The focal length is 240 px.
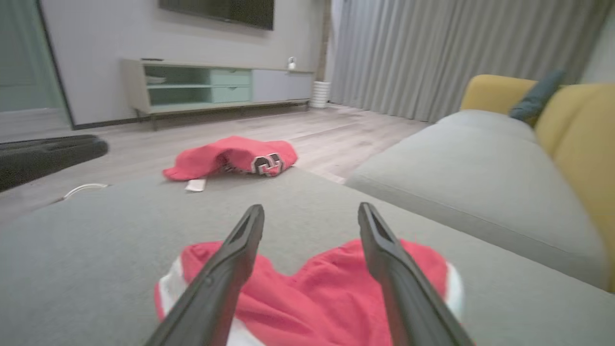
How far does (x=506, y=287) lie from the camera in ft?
0.822

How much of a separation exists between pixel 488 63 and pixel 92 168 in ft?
13.161

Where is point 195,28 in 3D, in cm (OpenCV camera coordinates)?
(-103.1, -150.6, 211.8)

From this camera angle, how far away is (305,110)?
130.82 inches

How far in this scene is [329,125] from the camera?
2.627m

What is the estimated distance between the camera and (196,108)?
6.744 ft

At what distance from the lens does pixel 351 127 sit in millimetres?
2642

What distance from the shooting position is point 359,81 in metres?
3.855

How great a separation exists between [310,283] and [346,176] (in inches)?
49.59

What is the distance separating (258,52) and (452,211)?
2.925m

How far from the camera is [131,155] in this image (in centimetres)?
143.2

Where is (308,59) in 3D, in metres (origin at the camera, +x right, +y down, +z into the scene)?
(0.011, -1.929, 3.406)

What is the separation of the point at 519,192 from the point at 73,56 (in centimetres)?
256.2

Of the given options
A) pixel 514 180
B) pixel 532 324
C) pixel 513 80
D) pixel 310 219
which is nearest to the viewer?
pixel 532 324

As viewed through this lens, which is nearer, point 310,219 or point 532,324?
point 532,324

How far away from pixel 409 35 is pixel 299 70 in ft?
5.595

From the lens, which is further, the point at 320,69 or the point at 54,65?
the point at 320,69

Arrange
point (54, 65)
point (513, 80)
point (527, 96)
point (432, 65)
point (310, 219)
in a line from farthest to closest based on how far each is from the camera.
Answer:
point (432, 65)
point (513, 80)
point (527, 96)
point (54, 65)
point (310, 219)

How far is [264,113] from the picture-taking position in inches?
113.20

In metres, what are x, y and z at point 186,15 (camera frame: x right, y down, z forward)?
(-1.072, -1.559, 2.025)

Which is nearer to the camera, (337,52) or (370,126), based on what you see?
(370,126)

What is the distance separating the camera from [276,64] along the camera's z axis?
9.826 feet

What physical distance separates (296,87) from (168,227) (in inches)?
116.69
